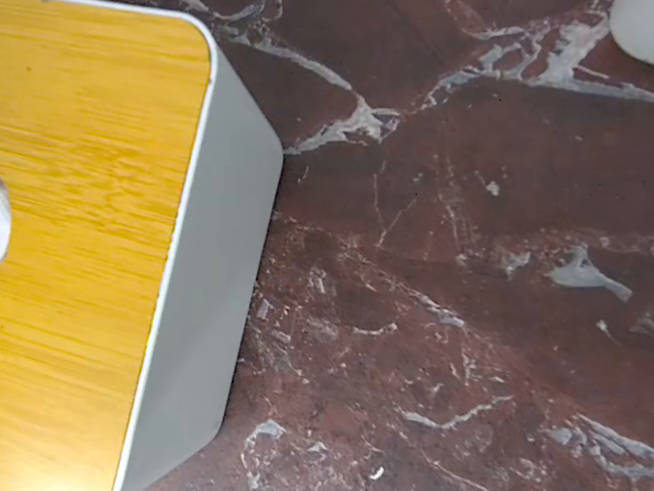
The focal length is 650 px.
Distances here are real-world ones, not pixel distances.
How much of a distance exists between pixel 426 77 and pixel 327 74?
1.48 inches

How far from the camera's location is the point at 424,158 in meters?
0.254

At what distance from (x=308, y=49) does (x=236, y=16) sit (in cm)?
3.5

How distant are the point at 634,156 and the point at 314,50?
0.119 metres

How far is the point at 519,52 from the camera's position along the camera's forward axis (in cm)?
25.5

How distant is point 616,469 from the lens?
0.762 feet

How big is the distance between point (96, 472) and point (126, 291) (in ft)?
0.144

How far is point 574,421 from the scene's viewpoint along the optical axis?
0.774 ft

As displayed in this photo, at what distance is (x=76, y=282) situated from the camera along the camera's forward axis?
0.549 feet

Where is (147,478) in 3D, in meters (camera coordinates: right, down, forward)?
(-0.051, 0.061, 0.178)

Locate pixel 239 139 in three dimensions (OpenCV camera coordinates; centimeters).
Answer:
(-2.7, -3.0, 19.8)

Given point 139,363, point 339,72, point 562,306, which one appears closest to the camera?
point 139,363

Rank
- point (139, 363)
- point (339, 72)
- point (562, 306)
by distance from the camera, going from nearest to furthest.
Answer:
point (139, 363) < point (562, 306) < point (339, 72)

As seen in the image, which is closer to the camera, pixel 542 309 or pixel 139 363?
pixel 139 363

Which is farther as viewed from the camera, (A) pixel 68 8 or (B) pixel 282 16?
(B) pixel 282 16

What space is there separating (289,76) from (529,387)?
0.461 feet

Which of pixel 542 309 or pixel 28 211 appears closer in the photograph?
pixel 28 211

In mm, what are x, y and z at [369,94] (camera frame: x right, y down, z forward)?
(14, -54, 261)

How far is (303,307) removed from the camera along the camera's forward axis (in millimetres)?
254

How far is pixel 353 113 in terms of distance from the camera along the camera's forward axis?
0.855 ft

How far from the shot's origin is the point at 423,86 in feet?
0.847

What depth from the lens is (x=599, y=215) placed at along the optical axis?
0.799 ft

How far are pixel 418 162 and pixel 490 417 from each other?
8.9 cm
